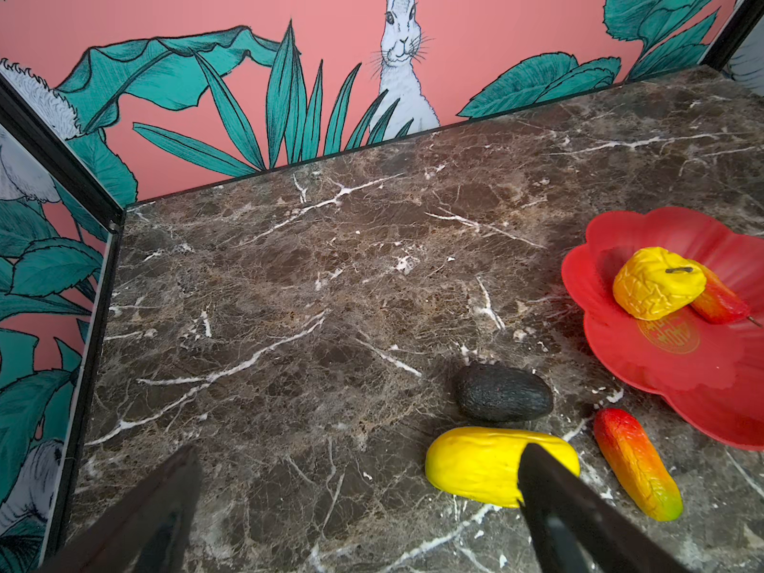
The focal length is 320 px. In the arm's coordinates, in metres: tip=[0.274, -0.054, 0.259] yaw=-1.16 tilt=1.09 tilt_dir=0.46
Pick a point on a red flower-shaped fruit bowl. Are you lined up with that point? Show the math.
Red flower-shaped fruit bowl: at (741, 377)
Going straight down, the gripper lands at: (380, 507)
Error right in the image ≈ 0.358 m
Error up in the image ≈ 0.095 m
Image right, in the arm's axes = (cos(yaw), sin(yaw)) = (cos(-1.16), sin(-1.16)) = (0.399, -0.917)
Image up, in the arm's axes = (-sin(yaw), cos(yaw)) = (0.917, 0.399)
Move = error right × image right + error up × image up = 0.358 × (0.399, -0.917) + 0.095 × (0.917, 0.399) = (0.230, -0.290) m
Goal = tip + move = (0.274, -0.054) + (0.230, -0.290) = (0.504, -0.344) m
Length of the move = √(0.230² + (-0.290)²) = 0.370 m
Lined up (within 0.02 m)? 0.370 ≥ 0.02, so no
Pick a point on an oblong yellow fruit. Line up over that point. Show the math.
Oblong yellow fruit: at (473, 455)
Going straight down, the gripper lands at: (380, 507)
Error right in the image ≈ 0.081 m
Error up in the image ≈ 0.031 m
Image right, in the arm's axes = (cos(yaw), sin(yaw)) = (cos(-1.16), sin(-1.16)) = (0.399, -0.917)
Image up, in the arm's axes = (-sin(yaw), cos(yaw)) = (0.917, 0.399)
Move = error right × image right + error up × image up = 0.081 × (0.399, -0.917) + 0.031 × (0.917, 0.399) = (0.061, -0.062) m
Goal = tip + move = (0.274, -0.054) + (0.061, -0.062) = (0.335, -0.116) m
Length of the move = √(0.061² + (-0.062)²) = 0.087 m
Lined up to begin with (within 0.02 m)? 0.087 ≥ 0.02, so no
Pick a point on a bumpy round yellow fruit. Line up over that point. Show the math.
Bumpy round yellow fruit: at (658, 281)
Going straight down, the gripper lands at: (380, 507)
Error right in the image ≈ 0.286 m
Error up in the image ≈ 0.169 m
Image right, in the arm's axes = (cos(yaw), sin(yaw)) = (cos(-1.16), sin(-1.16)) = (0.399, -0.917)
Image up, in the arm's axes = (-sin(yaw), cos(yaw)) = (0.917, 0.399)
Move = error right × image right + error up × image up = 0.286 × (0.399, -0.917) + 0.169 × (0.917, 0.399) = (0.269, -0.195) m
Goal = tip + move = (0.274, -0.054) + (0.269, -0.195) = (0.543, -0.249) m
Length of the move = √(0.269² + (-0.195)²) = 0.332 m
Lined up to begin with (within 0.02 m)? 0.332 ≥ 0.02, so no
